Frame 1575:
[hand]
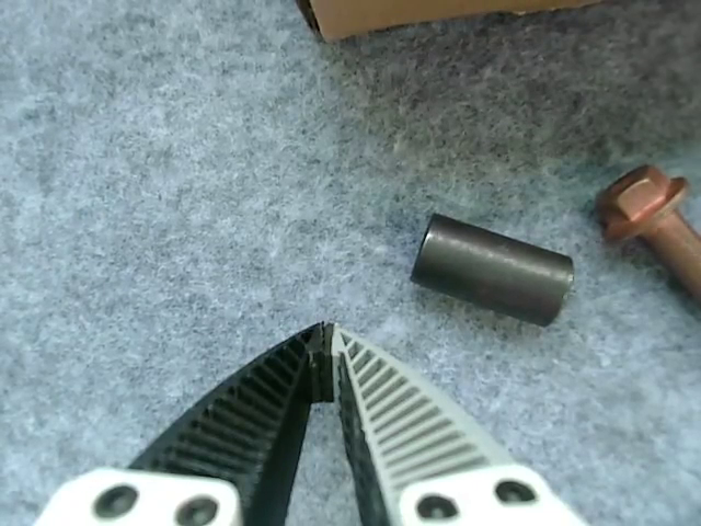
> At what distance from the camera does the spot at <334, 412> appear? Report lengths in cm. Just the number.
12.3
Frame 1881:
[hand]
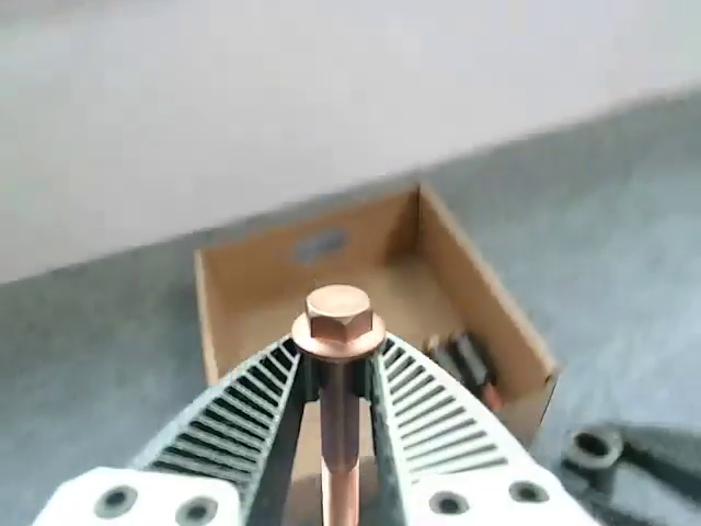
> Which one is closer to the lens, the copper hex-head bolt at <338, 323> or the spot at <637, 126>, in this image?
copper hex-head bolt at <338, 323>
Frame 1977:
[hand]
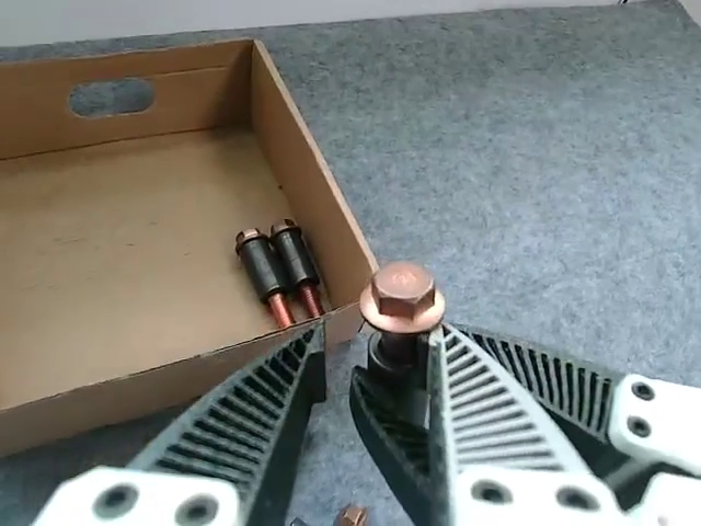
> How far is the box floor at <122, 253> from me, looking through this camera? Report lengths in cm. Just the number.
28.9
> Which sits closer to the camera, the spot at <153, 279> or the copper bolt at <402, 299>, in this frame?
copper bolt at <402, 299>
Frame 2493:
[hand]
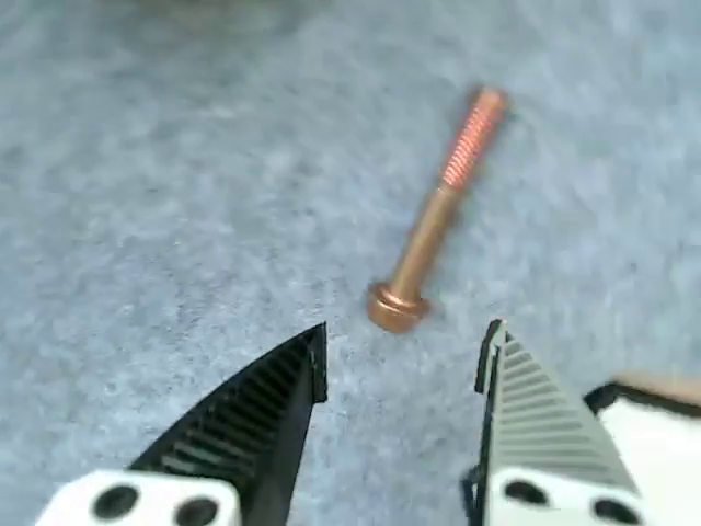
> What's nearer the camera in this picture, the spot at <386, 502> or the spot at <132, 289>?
spot at <132, 289>
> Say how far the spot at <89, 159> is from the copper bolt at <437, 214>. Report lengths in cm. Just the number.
9.8
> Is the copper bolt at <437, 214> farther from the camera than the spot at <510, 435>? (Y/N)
Y.
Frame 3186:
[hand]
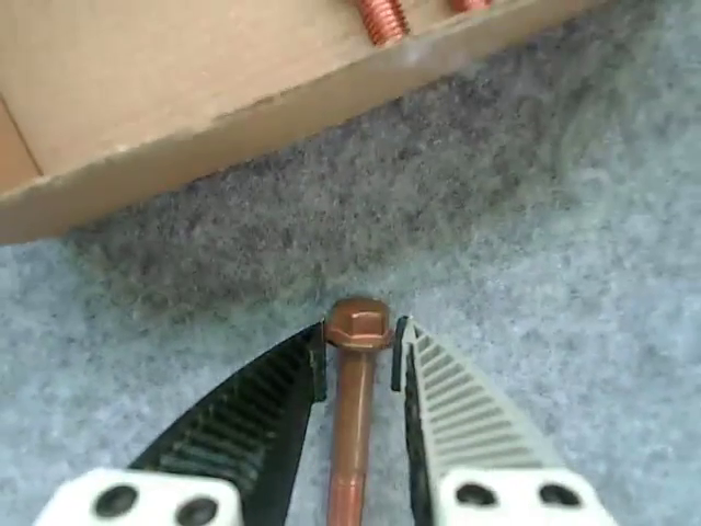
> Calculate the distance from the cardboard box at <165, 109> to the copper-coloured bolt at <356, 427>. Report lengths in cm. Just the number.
8.9
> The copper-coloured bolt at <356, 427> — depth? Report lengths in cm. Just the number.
12.1
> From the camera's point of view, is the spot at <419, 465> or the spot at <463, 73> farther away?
spot at <463, 73>
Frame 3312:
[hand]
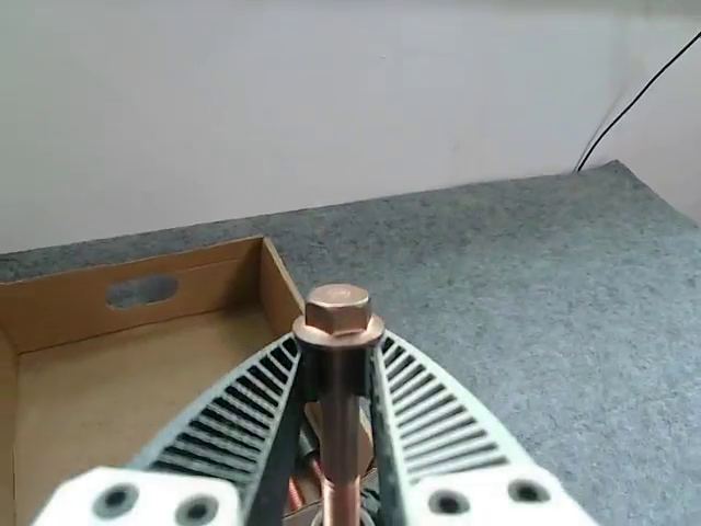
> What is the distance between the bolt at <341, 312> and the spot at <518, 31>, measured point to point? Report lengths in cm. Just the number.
45.7
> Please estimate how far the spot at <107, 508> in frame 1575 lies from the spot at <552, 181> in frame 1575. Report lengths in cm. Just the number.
11.0
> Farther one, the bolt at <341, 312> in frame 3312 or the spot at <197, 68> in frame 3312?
spot at <197, 68> in frame 3312
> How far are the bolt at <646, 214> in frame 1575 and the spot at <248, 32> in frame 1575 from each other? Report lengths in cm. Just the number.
9.9
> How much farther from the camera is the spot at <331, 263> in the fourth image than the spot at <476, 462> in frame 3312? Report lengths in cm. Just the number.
7.2
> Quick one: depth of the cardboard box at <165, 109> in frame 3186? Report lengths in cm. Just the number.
11.8
